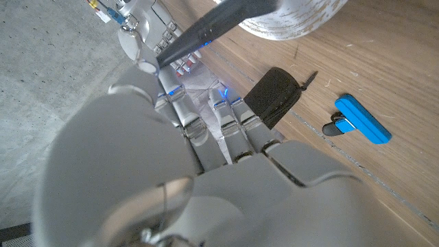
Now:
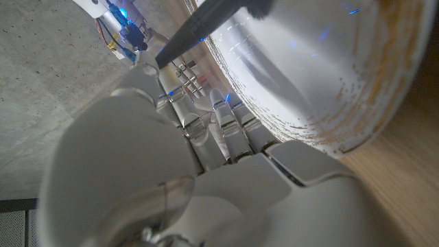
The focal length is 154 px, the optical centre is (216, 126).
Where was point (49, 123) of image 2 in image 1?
[46, 135]
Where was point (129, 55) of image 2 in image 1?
[115, 16]
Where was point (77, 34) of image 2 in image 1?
[55, 31]
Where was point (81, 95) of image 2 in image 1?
[72, 99]
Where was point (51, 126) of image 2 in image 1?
[49, 138]
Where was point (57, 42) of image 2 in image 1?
[35, 44]
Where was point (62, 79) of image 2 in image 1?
[50, 85]
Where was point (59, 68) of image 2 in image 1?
[44, 73]
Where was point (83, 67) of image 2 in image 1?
[68, 68]
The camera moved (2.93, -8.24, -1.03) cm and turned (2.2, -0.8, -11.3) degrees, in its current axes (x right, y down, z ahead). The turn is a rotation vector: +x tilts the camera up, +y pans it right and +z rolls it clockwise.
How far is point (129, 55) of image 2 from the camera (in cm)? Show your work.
Same point in image 1: (115, 16)
Lens distortion: small, but non-square pixels can throw off triangulation
Depth ≈ 32.0 cm
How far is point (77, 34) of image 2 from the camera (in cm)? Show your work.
Same point in image 1: (55, 31)
Lens distortion: small, but non-square pixels can throw off triangulation
Depth ≈ 62.4 cm
